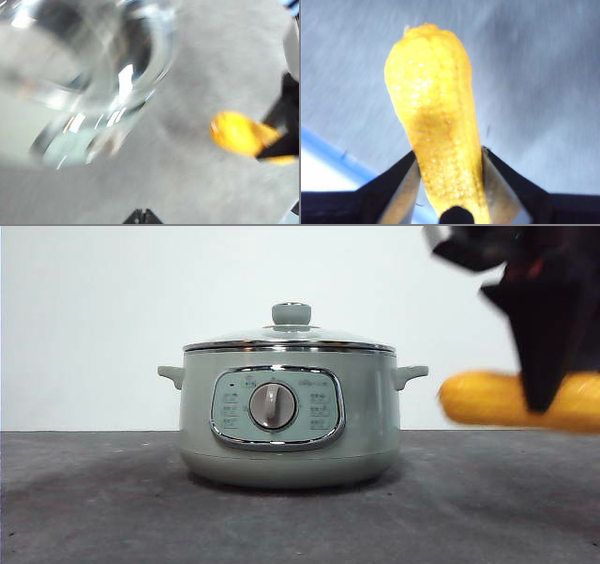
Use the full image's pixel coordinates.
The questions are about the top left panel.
With respect to the gripper tips, the lateral displacement of the seated lid located at (56, 39) is 10.9 cm left.
Projected onto the approach axis, the distance from the fingertips to the seated lid located at (56, 39) comes to 35.0 cm.
